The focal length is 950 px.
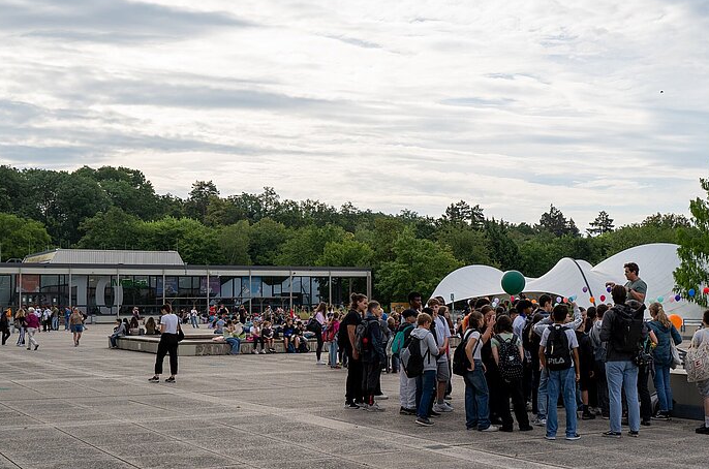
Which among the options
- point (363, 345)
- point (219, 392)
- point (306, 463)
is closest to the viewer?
point (306, 463)

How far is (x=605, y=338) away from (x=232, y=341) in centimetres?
2046

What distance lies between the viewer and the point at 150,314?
7777cm

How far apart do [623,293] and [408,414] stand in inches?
153

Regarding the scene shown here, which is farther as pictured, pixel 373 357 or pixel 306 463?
pixel 373 357

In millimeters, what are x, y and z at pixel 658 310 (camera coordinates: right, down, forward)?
(4307, 1075, 13292)

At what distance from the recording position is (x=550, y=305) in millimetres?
14192

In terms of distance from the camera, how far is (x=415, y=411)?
1416 centimetres

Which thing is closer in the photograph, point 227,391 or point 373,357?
point 373,357

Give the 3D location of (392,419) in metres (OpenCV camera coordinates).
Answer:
(0.55, 2.69, 13.66)

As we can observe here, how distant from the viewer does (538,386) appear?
1276 cm

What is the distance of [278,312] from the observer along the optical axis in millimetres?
53184

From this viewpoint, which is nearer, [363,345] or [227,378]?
[363,345]

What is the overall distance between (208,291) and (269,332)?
45.7 meters

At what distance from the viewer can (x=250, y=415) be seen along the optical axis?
13878 mm

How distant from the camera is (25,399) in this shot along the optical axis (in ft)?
53.2

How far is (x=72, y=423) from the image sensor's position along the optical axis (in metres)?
13.0

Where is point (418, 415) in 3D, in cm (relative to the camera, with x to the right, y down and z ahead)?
(90, 256, 1330)

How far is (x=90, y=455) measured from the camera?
34.0ft

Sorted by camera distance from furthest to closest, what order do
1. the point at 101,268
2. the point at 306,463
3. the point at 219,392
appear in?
1. the point at 101,268
2. the point at 219,392
3. the point at 306,463

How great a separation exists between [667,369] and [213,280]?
6841cm

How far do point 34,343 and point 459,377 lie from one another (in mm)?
18641

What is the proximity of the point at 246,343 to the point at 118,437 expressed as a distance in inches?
794
